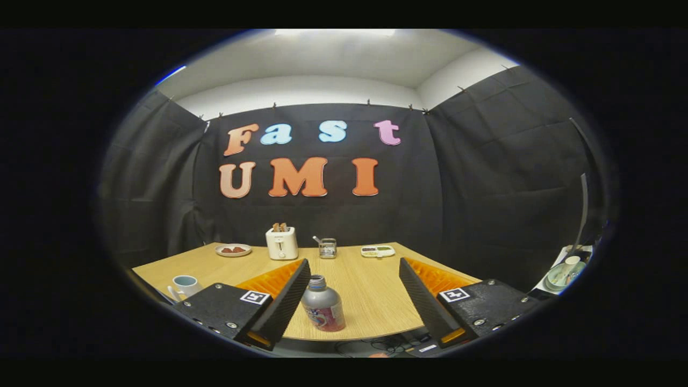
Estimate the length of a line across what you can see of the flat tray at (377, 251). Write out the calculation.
Real size ≈ 21.4 cm
Opposite edges: (360, 251), (395, 251)
Size in pixels = 395 - 360 = 35 px
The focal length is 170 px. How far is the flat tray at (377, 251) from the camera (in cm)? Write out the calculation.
Depth = focal length × real size / size in pixels = 170 × 21.4 / 35 = 103.9 cm
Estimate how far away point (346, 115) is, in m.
1.223
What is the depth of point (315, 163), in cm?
114.8
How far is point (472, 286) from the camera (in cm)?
7.1
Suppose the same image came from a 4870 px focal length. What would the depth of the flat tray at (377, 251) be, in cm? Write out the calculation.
Depth = focal length × real size / size in pixels = 4870 × 21.4 / 35 = 2977.7 cm
